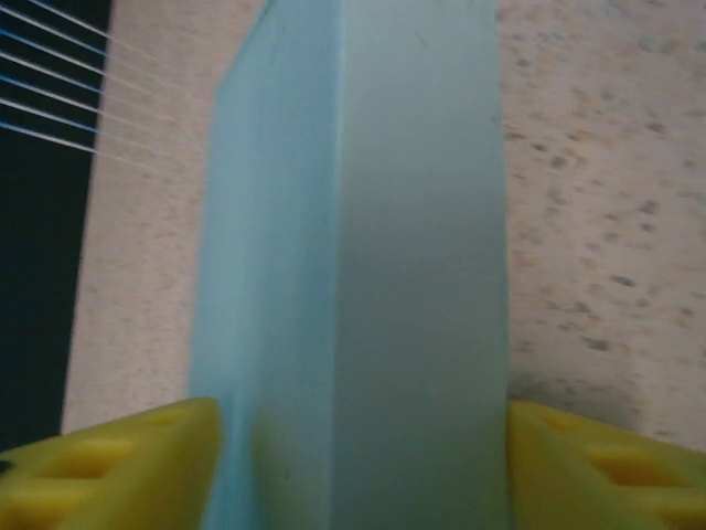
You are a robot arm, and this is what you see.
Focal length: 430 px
[request] Find the depth of the spot at pixel [533, 27]. (in cm)
[reply] 12.3 cm
[request] What is the distance between the camera and the spot at pixel [142, 35]? (in cm)
[reply] 33.2 cm
[request] Depth ordering question: the spot at pixel [391, 486] in front of the spot at pixel [57, 377] relative to the camera? Yes or no?
[reply] Yes
[request] Does the spot at pixel [160, 317] lie beyond 12 cm of the camera? Yes or no?
[reply] Yes
[request] Camera distance of the spot at pixel [377, 286]? (in cm)
[reply] 7.6 cm
[request] Estimate the camera's range to the spot at pixel [408, 278]. (in cm)
[reply] 7.9 cm
